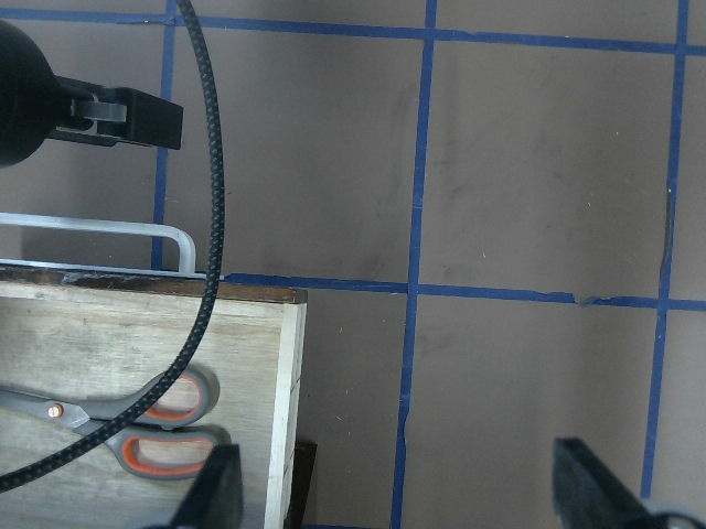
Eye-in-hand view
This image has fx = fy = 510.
What's the range from the camera to pixel (97, 258)?
487mm
What's the range from the camera to pixel (622, 22)?
476mm
What's the range from the camera to pixel (466, 273)?
485mm
